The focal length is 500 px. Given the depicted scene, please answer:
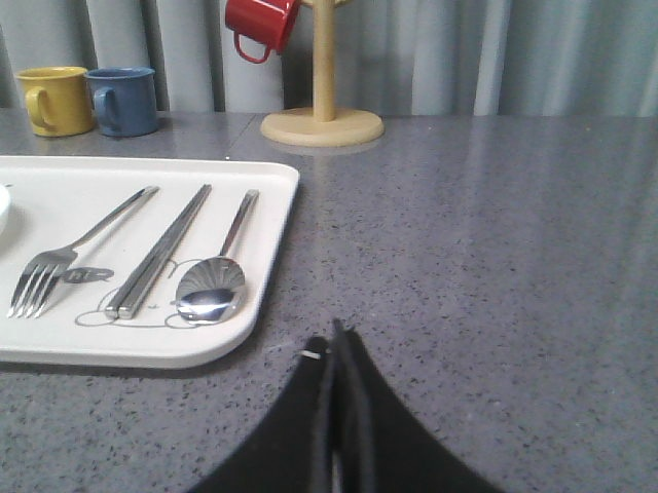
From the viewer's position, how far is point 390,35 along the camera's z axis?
66.7cm

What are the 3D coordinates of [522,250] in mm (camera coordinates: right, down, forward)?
(132, 10, 340)

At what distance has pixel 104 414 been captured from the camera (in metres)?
0.212

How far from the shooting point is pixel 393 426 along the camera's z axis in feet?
0.250

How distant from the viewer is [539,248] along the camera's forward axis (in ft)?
1.124

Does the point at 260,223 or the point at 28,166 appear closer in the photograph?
the point at 260,223

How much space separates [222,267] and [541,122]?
525 millimetres

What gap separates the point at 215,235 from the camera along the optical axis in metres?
0.358

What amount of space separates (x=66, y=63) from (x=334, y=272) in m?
0.576

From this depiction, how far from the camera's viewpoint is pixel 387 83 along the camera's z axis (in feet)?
2.275

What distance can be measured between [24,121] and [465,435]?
26.36 inches

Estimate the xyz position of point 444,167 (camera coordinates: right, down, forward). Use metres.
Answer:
(0.116, -0.065, 0.495)

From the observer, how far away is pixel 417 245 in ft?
1.136

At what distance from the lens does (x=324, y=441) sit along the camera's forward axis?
0.073 m

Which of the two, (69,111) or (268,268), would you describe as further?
(69,111)

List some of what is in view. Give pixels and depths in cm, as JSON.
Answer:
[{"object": "fork", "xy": [62, 262], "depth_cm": 29.8}, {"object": "tray", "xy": [236, 330], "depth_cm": 23.9}]

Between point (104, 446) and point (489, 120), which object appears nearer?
point (104, 446)

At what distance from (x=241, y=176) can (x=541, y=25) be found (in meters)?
0.447
